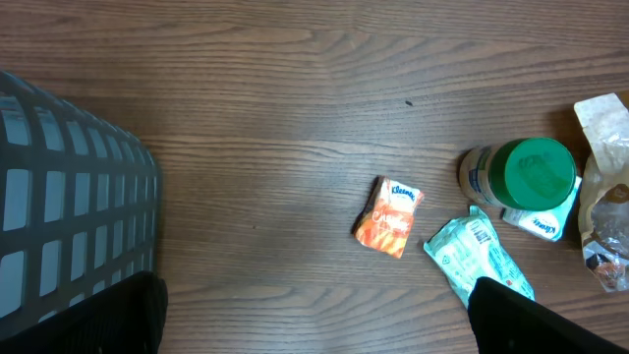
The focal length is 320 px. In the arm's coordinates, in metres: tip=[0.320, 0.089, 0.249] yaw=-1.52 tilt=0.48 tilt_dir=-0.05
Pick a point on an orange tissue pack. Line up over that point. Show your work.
Orange tissue pack: at (385, 224)
Going straight down, the gripper lands at: (302, 212)
Offset right in the image ≈ 0.085 m
Offset up in the image ≈ -0.009 m
Image right, in the arm's axes = (cos(yaw), sin(yaw)) = (cos(-1.52), sin(-1.52)) = (0.051, -0.999)
Image up, in the arm's axes = (-sin(yaw), cos(yaw)) = (0.999, 0.051)
Move = offset right × image right + offset up × image up = 0.085 × (0.051, -0.999) + (-0.009) × (0.999, 0.051) = (-0.005, -0.085) m
New position = tip + move = (0.320, 0.089) + (-0.005, -0.085) = (0.315, 0.004) m
Length of the move = √((-0.005)² + (-0.085)²) = 0.085 m
Lined up to begin with (within 0.02 m)? 0.085 ≥ 0.02, so no
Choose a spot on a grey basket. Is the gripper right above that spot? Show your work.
Grey basket: at (82, 172)
Going straight down, the gripper lands at: (302, 212)
Offset right in the image ≈ -0.136 m
Offset up in the image ≈ 0.038 m
Image right, in the arm's axes = (cos(yaw), sin(yaw)) = (cos(-1.52), sin(-1.52)) = (0.051, -0.999)
Image up, in the arm's axes = (-sin(yaw), cos(yaw)) = (0.999, 0.051)
Move = offset right × image right + offset up × image up = -0.136 × (0.051, -0.999) + 0.038 × (0.999, 0.051) = (0.031, 0.138) m
New position = tip + move = (0.320, 0.089) + (0.031, 0.138) = (0.351, 0.227) m
Length of the move = √(0.031² + 0.138²) = 0.141 m
Lined up (within 0.02 m)? 0.141 ≥ 0.02, so no
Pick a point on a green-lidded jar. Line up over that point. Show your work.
Green-lidded jar: at (518, 173)
Going straight down, the gripper lands at: (302, 212)
Offset right in the image ≈ 0.187 m
Offset up in the image ≈ 0.043 m
Image right, in the arm's axes = (cos(yaw), sin(yaw)) = (cos(-1.52), sin(-1.52)) = (0.051, -0.999)
Image up, in the arm's axes = (-sin(yaw), cos(yaw)) = (0.999, 0.051)
Move = offset right × image right + offset up × image up = 0.187 × (0.051, -0.999) + 0.043 × (0.999, 0.051) = (0.052, -0.185) m
New position = tip + move = (0.320, 0.089) + (0.052, -0.185) = (0.372, -0.096) m
Length of the move = √(0.052² + (-0.185)²) = 0.192 m
Lined up to begin with (within 0.02 m)? 0.192 ≥ 0.02, so no
